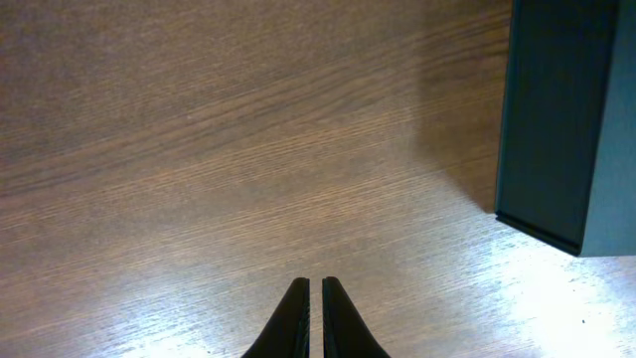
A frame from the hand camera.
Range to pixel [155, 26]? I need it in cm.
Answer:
It's 22.1 centimetres away.
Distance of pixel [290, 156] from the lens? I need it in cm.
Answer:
I'd say 24.2 centimetres.
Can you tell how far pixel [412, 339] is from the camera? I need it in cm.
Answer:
Estimated at 27.6 centimetres.
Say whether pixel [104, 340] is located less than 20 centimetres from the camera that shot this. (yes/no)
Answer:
No.
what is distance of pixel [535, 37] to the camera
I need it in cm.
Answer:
21.5 centimetres.
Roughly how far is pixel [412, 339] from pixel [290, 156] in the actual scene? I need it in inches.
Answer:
Approximately 7.4 inches.
